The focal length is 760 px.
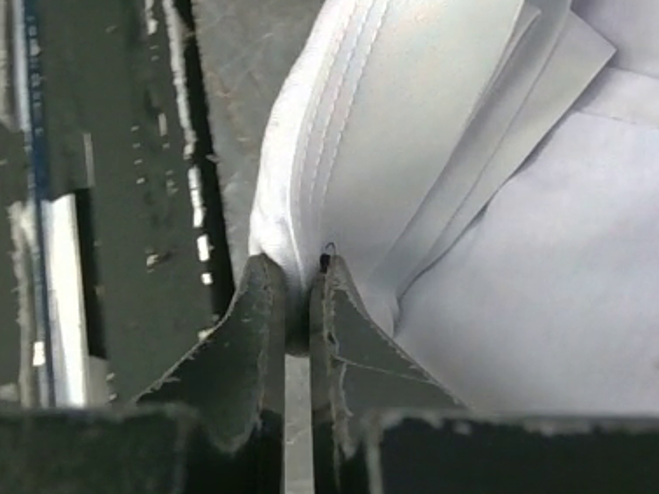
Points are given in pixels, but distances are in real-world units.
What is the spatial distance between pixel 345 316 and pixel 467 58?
0.053 meters

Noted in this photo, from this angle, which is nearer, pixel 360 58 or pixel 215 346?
pixel 215 346

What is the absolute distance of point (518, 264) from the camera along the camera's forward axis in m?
0.142

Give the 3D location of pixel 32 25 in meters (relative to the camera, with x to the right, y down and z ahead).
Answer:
(-0.103, -0.077, 0.252)

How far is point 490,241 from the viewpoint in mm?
146

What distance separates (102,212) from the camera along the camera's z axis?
225mm

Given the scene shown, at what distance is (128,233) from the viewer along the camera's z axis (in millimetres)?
219

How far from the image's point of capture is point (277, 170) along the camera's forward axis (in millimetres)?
141

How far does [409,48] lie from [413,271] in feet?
0.147

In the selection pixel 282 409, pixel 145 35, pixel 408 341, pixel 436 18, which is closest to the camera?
pixel 282 409

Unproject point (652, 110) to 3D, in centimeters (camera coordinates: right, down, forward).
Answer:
(5.8, -2.4, 13.4)

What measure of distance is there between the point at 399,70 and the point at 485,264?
41 mm

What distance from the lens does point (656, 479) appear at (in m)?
0.033

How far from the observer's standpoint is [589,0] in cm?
14.7

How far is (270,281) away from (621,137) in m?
0.068

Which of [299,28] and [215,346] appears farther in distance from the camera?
[299,28]

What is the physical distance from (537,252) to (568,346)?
0.058 ft

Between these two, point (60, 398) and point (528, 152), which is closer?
point (528, 152)

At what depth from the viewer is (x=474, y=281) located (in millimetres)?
147

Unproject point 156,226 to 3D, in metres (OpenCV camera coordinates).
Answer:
(-0.049, -0.006, 0.214)

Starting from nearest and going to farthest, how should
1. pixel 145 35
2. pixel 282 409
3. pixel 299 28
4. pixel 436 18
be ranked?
pixel 282 409 → pixel 436 18 → pixel 299 28 → pixel 145 35

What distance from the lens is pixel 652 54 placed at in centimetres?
13.9

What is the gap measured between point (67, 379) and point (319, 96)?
12.8 centimetres
